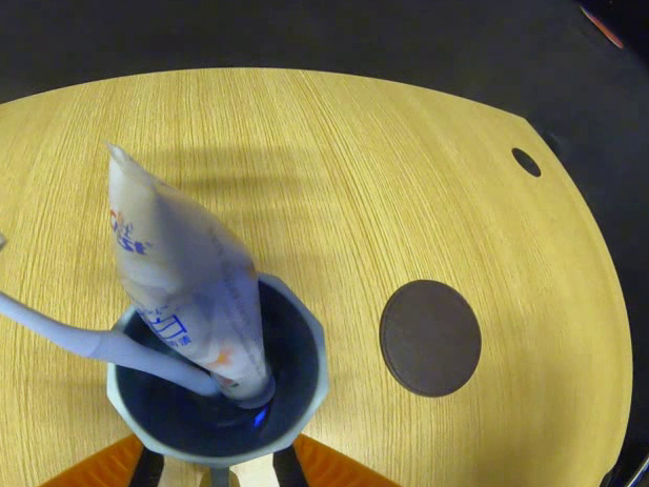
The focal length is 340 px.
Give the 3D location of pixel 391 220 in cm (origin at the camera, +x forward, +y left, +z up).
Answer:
(32.4, -6.6, 2.6)

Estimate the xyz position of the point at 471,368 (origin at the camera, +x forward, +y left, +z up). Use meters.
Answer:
(0.270, -0.144, -0.118)

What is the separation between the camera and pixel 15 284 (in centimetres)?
19.1

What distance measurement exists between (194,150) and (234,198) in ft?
0.252

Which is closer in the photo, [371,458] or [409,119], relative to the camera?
[371,458]

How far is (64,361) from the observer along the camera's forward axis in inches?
6.94

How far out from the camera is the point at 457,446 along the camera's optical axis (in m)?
0.230

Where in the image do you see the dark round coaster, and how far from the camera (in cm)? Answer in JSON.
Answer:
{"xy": [430, 338], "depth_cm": 27.3}

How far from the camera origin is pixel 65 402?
159 millimetres

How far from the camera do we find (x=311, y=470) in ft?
0.321

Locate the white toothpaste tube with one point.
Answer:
[181, 279]

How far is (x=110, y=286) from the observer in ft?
0.718

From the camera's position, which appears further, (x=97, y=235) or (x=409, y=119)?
(x=409, y=119)

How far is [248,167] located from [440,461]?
34.8cm

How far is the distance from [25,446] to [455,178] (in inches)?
20.58

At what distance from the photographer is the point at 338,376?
23.6cm

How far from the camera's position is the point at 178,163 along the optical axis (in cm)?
29.5

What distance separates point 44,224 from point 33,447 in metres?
0.225
